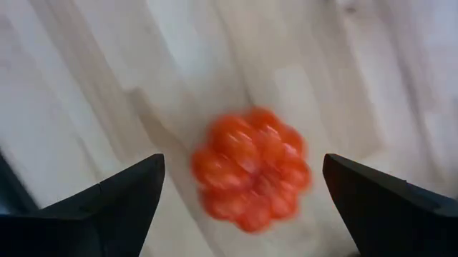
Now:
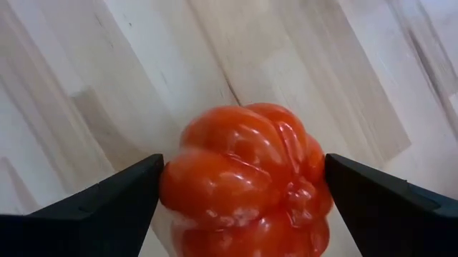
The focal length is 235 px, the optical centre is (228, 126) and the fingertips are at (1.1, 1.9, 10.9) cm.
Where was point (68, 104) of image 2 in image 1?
[123, 97]
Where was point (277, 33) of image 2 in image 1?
[290, 50]
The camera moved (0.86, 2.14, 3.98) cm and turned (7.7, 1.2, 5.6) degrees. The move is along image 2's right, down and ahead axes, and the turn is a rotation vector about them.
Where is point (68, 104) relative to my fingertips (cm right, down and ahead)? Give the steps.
Same point in image 1: (123, 97)
Lens distortion: small
With the camera's turn undone = (123, 97) rotated by (-7.7, -1.2, -5.6) degrees = (117, 139)
Shift in x = 117 - 68 = 49 px
Pixels from centre = 117 - 228 = -111 px
Depth = (focal length × move right - pixels from centre × move ahead) / shift = (235 × 0.86 - (-111) × 3.98) / 49 = (202.1 - (-441.78)) / 49 = 643.88 / 49 = 13.1 cm
Right of the camera = (x - centre x) × depth / focal length = (68 - 228) × 13.1 / 235 = -8.9 cm
Down from the camera = (y - centre y) × depth / focal length = (104 - 126) × 13.1 / 235 = -1.2 cm
From the fingertips = (right, down, depth) - fingertips = (-8.9, -1.2, 13.1) - (1.1, 1.9, 10.9) = (-10.0, -3.1, 2.2) cm
Between the fingers? no
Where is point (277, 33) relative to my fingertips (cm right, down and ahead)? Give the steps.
Same point in image 1: (290, 50)
Lens distortion: small
With the camera's turn undone = (290, 50) rotated by (-7.7, -1.2, -5.6) degrees = (277, 79)
Shift in y = 79 - 33 = 46 px
Pixels from centre = 79 - 126 = -47 px
Depth = (focal length × move down - pixels from centre × move ahead) / shift = (235 × 2.14 - (-47) × 3.98) / 46 = (502.9 - (-187.06)) / 46 = 689.96 / 46 = 15.0 cm
Right of the camera = (x - centre x) × depth / focal length = (277 - 228) × 15.0 / 235 = 3.1 cm
Down from the camera = (y - centre y) × depth / focal length = (33 - 126) × 15.0 / 235 = -5.9 cm
From the fingertips = (right, down, depth) - fingertips = (3.1, -5.9, 15.0) - (1.1, 1.9, 10.9) = (2.0, -7.8, 4.1) cm
Between the fingers? no
